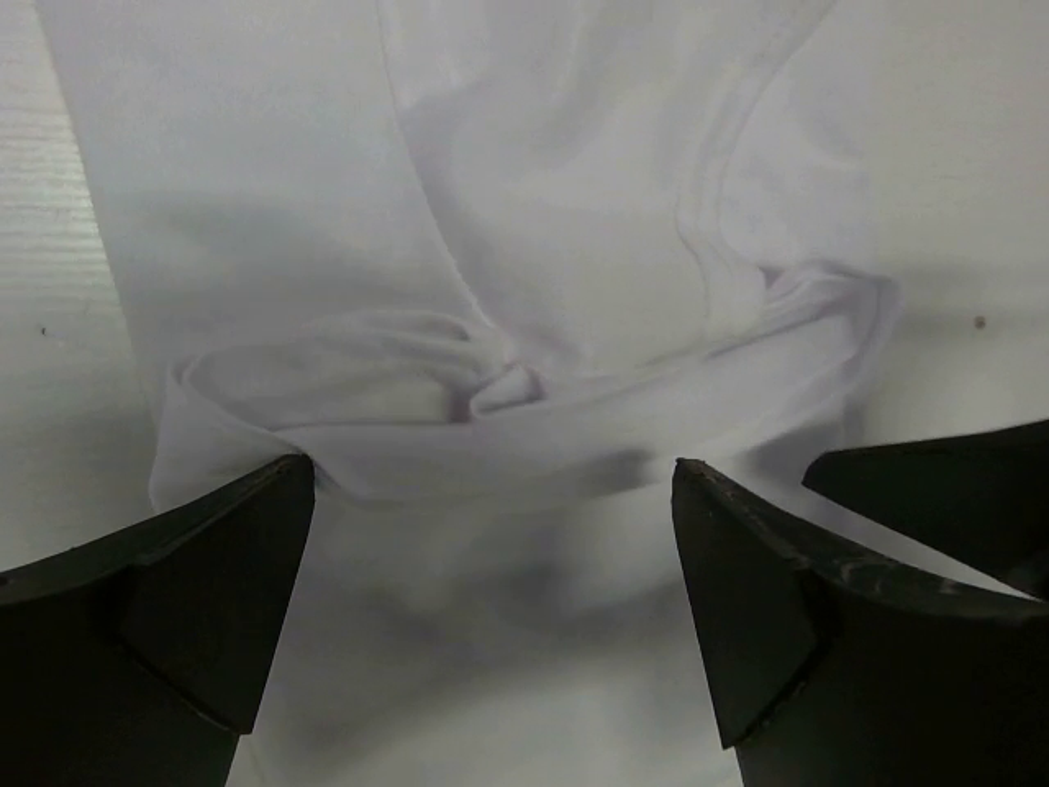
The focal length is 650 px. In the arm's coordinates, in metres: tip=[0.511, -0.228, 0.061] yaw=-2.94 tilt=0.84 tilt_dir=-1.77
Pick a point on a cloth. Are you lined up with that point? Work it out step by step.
Cloth: at (489, 254)
Where the gripper would land if lowered vertically: (446, 446)
Offset right in the image: about 0.014 m
Offset up in the image: about 0.052 m
Image right, in the arm's axes = (cos(yaw), sin(yaw)) = (cos(-2.94), sin(-2.94)) = (-0.980, -0.200)
Image up, in the arm's axes = (-sin(yaw), cos(yaw)) = (0.200, -0.980)
Move = offset right * image right + offset up * image up = 0.014 * (-0.980, -0.200) + 0.052 * (0.200, -0.980) = (-0.003, -0.054) m
Target = tip + move = (0.511, -0.228) + (-0.003, -0.054) = (0.508, -0.282) m
Length of the move = sqrt((-0.003)^2 + (-0.054)^2) = 0.054 m
Lined up (within 0.02 m)? 0.054 >= 0.02, so no
